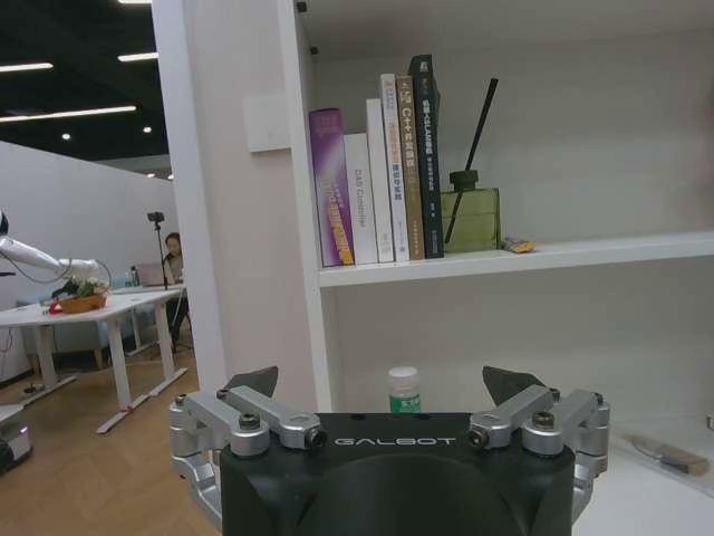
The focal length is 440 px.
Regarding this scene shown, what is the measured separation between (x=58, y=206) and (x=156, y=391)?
2.436 metres

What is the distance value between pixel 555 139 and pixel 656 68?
7.83 inches

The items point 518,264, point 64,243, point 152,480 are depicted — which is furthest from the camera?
point 64,243

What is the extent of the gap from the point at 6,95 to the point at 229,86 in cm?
656.6

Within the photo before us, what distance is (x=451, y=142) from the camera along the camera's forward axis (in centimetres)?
74.4

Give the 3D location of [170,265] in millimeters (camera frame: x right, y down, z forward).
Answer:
(-1906, -94, 4415)

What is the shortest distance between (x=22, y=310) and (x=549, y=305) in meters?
3.612

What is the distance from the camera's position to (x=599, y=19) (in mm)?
642

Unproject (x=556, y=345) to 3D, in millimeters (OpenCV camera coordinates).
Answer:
(353, 127, 783)

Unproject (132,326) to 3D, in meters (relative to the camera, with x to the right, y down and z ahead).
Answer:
(-2.414, 0.554, 4.645)

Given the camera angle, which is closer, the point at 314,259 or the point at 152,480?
the point at 314,259

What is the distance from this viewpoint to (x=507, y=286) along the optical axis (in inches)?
30.35

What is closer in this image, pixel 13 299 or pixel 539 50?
pixel 539 50

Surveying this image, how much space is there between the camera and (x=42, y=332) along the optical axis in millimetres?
3444

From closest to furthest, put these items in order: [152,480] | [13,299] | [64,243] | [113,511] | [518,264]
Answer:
1. [518,264]
2. [113,511]
3. [152,480]
4. [13,299]
5. [64,243]

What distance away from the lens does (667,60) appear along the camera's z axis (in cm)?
72.4

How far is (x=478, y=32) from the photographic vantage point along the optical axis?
0.656 metres

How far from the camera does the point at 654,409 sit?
79.5 cm

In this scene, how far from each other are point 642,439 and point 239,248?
0.744 metres

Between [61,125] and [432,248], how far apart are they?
6.640 meters

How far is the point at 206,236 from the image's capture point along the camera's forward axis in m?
0.765

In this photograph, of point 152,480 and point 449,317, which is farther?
point 152,480

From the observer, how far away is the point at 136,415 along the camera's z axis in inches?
115.65
